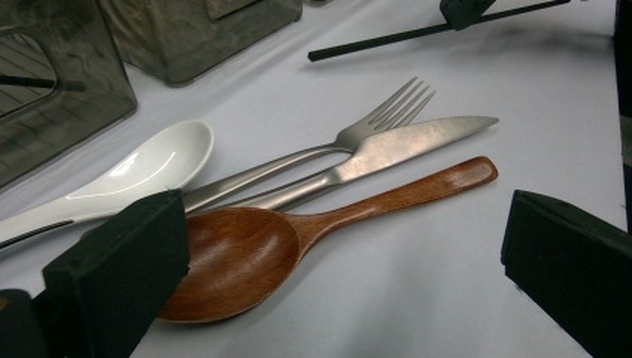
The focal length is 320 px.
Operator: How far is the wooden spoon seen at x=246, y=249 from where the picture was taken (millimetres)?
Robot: About 131 millimeters.
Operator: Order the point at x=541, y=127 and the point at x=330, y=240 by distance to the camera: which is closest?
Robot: The point at x=330, y=240, I think.
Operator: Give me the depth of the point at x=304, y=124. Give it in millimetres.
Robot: Roughly 198 millimeters.
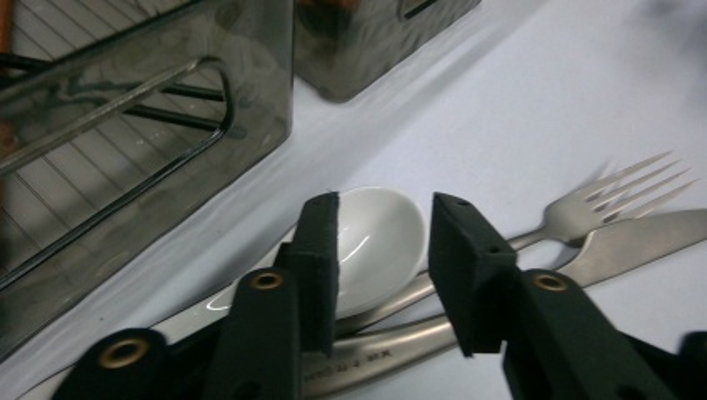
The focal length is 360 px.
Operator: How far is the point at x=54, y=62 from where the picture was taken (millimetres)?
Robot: About 67 millimeters.
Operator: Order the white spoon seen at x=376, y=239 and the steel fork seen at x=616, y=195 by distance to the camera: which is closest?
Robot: The white spoon, I think.
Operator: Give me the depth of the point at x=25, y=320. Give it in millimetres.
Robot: Roughly 102 millimeters.
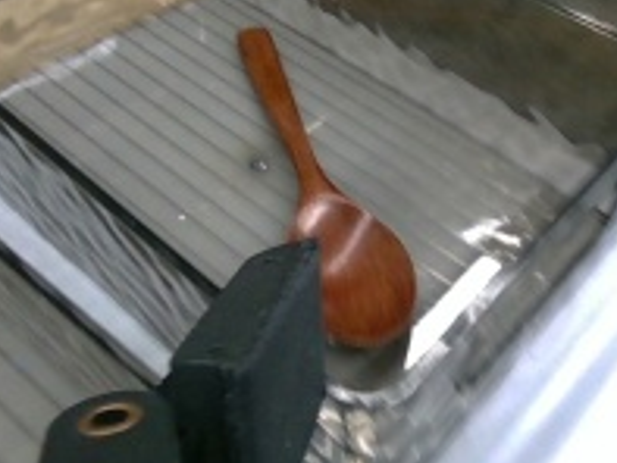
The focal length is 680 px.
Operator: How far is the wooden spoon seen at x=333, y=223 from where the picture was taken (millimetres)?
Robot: About 229 millimeters.
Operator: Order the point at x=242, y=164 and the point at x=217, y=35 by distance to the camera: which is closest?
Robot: The point at x=242, y=164, I think.
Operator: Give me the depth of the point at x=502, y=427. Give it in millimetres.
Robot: Roughly 205 millimeters.
